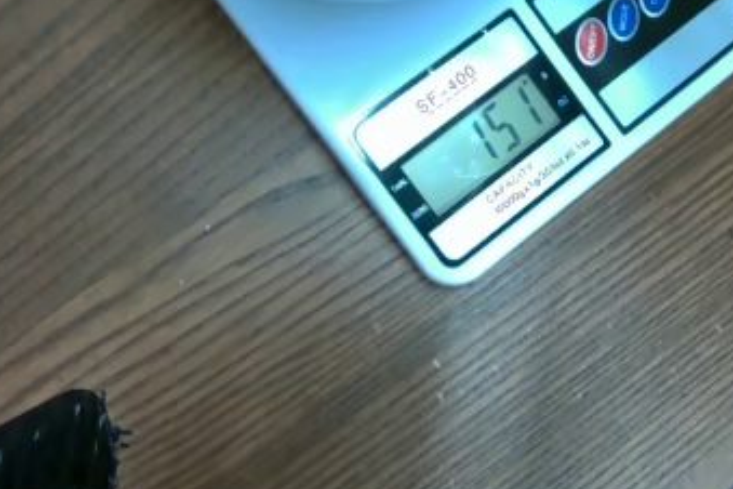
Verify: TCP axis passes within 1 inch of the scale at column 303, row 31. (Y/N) N
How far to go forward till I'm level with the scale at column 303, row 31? Roughly 0.149 meters ahead of the tips.
